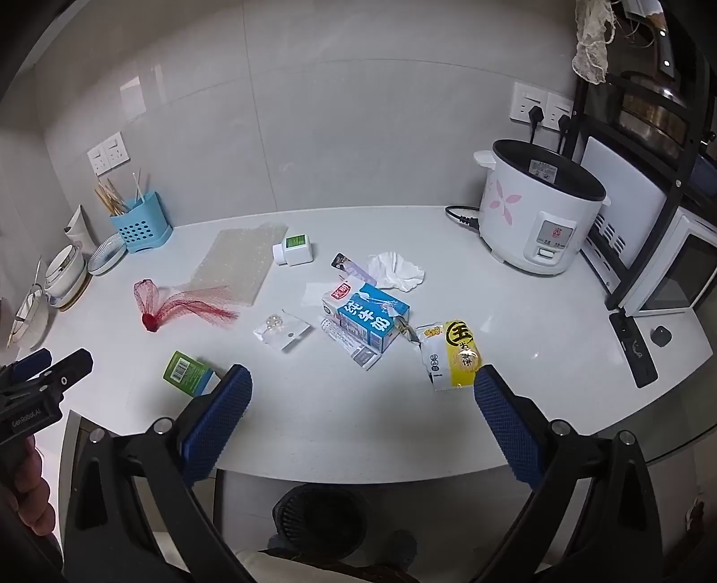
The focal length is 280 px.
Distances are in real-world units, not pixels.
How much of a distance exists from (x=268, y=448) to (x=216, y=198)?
567mm

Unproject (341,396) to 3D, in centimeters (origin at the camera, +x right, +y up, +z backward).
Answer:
(-3.0, -13.3, -33.3)

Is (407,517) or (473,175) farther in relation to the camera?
(407,517)

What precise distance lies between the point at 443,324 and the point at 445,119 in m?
0.400

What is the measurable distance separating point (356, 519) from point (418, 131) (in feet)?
3.425

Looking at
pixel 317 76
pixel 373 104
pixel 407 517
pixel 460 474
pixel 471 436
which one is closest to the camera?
pixel 460 474

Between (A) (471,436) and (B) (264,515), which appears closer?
(A) (471,436)

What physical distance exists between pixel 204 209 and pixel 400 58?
1.865 feet

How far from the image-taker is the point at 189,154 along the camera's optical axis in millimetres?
479

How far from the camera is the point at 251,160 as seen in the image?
51.5cm

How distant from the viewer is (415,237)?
0.539 meters

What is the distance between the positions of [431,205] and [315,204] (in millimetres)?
271

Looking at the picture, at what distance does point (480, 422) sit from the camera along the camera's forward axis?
0.979ft

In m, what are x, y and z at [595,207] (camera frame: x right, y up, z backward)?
(0.375, 0.138, -0.317)

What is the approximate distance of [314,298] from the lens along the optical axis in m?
0.442

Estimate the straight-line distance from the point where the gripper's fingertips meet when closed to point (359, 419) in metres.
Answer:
0.219

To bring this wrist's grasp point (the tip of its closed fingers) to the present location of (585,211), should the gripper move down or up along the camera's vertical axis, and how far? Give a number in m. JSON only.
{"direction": "up", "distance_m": 0.164}

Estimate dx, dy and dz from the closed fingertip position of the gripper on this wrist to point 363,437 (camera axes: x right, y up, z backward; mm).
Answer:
(-3, -136, -168)

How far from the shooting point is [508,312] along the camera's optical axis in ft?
1.346

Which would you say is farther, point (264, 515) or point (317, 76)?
point (264, 515)

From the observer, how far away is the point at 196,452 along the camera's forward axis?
60 millimetres

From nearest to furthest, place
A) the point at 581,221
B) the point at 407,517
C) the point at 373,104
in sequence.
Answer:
the point at 581,221
the point at 373,104
the point at 407,517

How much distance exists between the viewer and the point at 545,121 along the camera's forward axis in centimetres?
42.2

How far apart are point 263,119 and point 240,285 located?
334mm

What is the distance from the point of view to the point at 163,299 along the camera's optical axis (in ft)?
1.482

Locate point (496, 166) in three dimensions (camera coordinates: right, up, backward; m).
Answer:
(0.223, 0.215, -0.398)

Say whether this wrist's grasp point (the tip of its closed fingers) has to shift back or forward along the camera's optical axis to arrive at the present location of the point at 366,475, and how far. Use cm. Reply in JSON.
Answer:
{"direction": "forward", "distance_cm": 13.6}
